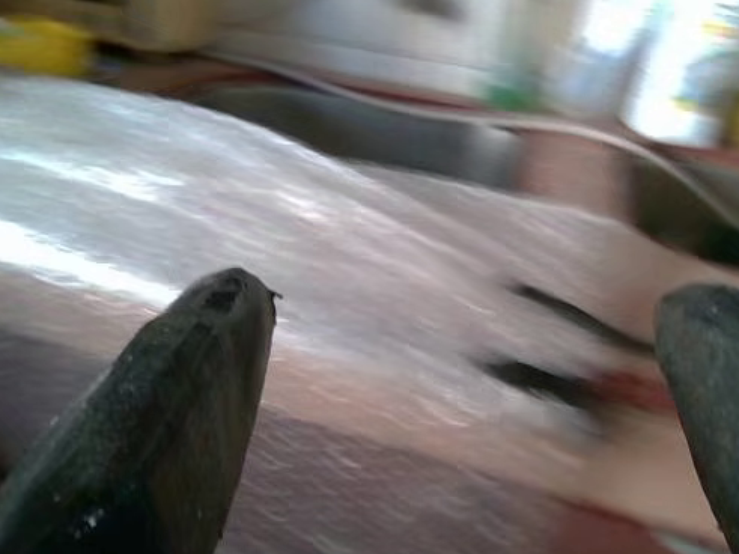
The spot at pixel <286, 455> or the spot at pixel <175, 449>: which one is nearer the camera? Tell me briefly.
Answer: The spot at pixel <175, 449> is closer to the camera.
Tell me how far into the scene the spot at pixel <276, 261> sits, measured from the camera. Use cm. Tell me briefly.
Answer: Depth: 32.5 cm.
which is nearer, the spot at pixel <53, 104> or the spot at pixel <480, 399>
Tell me briefly.
Answer: The spot at pixel <480, 399>, I think.
depth of the spot at pixel <140, 303>
Use cm. Tell me briefly.
Answer: The depth is 31.7 cm.
Is the spot at pixel <306, 440> out past 40 cm from the camera? Answer yes or no.
Answer: no
How much is the distance from the spot at pixel <480, 399> to the spot at pixel <175, 449>, in cm? Tell me briefly.
Answer: Straight line: 22.0 cm.
Please determine how far apart the spot at pixel <306, 440> and the spot at pixel <53, 104> are. Use cm. Tell me briefly.
Answer: I'd say 33.9 cm.
